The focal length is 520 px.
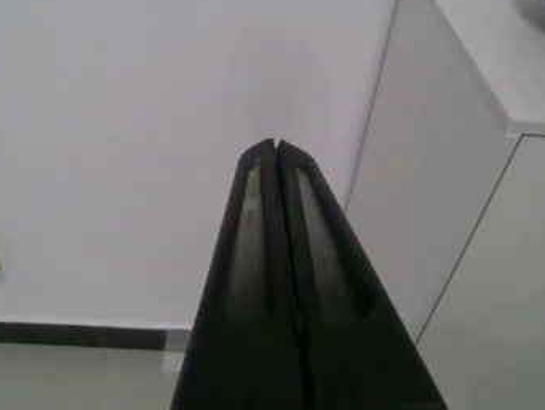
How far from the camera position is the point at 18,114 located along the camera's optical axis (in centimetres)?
56.7

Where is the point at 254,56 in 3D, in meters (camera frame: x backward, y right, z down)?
(-0.533, -0.019, -0.153)

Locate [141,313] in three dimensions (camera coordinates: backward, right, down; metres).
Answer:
(-0.852, -0.217, 0.176)

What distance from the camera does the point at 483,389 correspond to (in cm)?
53.5

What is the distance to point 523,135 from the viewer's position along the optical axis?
0.29 meters

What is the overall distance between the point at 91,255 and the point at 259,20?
0.43m

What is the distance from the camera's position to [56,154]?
2.002ft

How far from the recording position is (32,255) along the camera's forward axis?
0.74 meters

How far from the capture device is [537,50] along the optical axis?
347 millimetres

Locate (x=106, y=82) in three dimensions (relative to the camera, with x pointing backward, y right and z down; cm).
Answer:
(-54.5, -18.0, -13.1)

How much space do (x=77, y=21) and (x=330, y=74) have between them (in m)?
0.26

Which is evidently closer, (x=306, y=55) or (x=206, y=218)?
(x=306, y=55)

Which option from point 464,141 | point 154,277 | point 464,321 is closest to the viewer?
point 464,141

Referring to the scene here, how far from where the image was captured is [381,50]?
534mm

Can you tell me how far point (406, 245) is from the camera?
18.28 inches

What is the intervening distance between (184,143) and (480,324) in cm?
36.1

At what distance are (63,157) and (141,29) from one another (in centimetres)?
20.2

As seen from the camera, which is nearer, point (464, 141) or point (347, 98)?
point (464, 141)

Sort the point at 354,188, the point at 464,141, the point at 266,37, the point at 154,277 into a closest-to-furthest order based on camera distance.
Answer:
the point at 464,141 < the point at 266,37 < the point at 354,188 < the point at 154,277

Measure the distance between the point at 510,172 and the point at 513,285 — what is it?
0.12m

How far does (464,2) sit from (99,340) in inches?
29.92

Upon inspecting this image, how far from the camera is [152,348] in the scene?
910 millimetres
